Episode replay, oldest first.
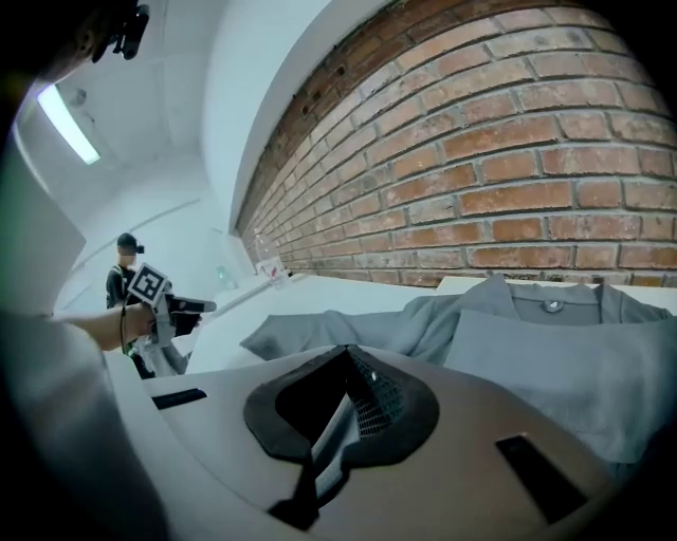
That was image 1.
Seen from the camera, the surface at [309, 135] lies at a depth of 457 millimetres.
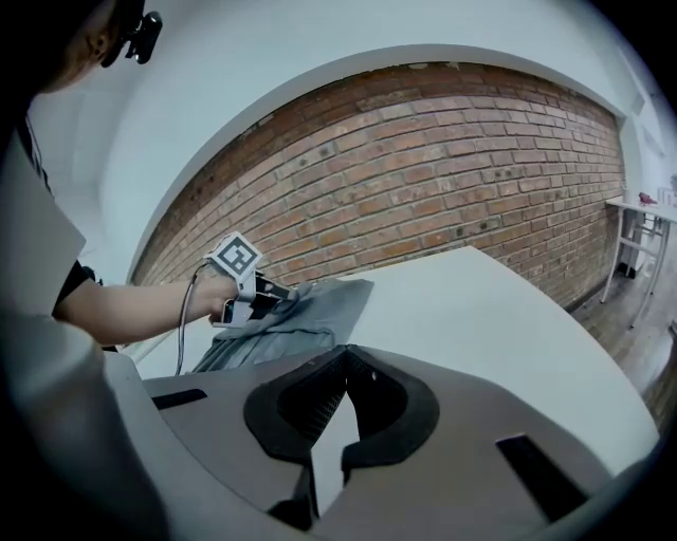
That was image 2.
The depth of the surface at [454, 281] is 315 millimetres.
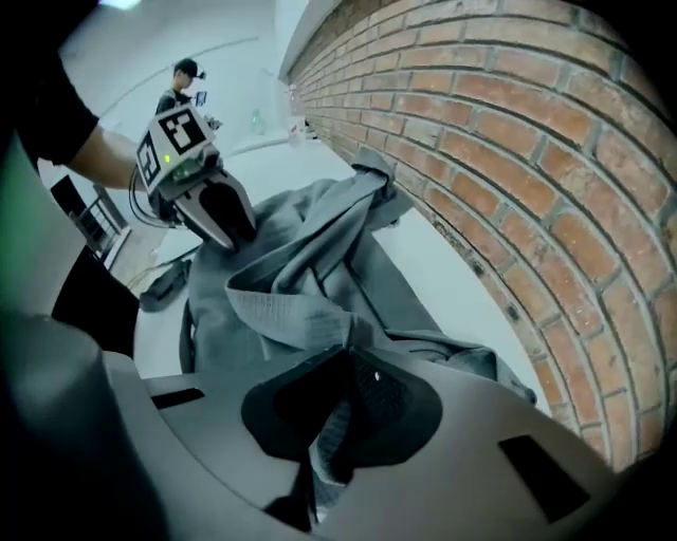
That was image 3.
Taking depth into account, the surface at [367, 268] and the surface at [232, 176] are 243 millimetres apart.
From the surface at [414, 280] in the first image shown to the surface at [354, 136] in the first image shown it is 443 millimetres.
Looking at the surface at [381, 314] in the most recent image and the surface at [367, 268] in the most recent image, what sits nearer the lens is the surface at [381, 314] in the most recent image.
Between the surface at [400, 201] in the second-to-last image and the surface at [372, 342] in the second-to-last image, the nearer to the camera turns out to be the surface at [372, 342] in the second-to-last image.
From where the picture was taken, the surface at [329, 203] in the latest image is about 231 millimetres away.
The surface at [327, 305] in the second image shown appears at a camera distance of 381 millimetres.
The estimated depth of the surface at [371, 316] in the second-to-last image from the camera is 313 millimetres.
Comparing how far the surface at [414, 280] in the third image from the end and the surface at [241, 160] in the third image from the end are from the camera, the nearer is the surface at [414, 280] in the third image from the end.
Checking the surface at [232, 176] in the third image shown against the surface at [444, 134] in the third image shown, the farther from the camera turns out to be the surface at [444, 134] in the third image shown.
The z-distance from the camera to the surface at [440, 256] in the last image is 246 millimetres.
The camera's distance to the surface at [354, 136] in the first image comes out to 362 millimetres.
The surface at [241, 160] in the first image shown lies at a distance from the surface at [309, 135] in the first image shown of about 434 millimetres.
